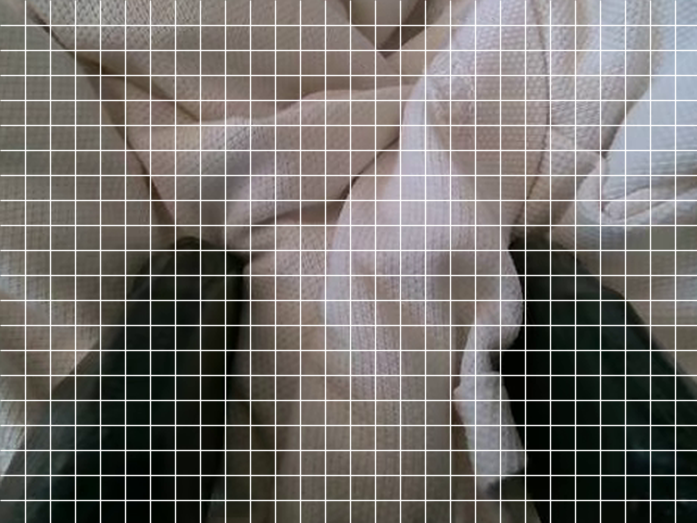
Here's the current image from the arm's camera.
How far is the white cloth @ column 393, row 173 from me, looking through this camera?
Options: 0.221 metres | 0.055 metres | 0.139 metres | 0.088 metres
0.088 metres
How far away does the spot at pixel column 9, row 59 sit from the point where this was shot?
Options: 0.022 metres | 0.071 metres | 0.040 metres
0.071 metres
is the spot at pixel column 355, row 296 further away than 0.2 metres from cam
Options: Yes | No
No
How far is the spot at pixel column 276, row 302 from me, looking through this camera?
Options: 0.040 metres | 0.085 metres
0.085 metres
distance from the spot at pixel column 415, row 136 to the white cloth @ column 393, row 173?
0.007 metres.
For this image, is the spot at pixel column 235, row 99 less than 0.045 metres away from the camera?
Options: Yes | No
No
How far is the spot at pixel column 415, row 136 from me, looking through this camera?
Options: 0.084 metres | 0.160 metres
0.084 metres
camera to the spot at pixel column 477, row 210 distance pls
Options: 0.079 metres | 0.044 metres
0.079 metres
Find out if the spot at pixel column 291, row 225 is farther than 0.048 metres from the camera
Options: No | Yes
Yes
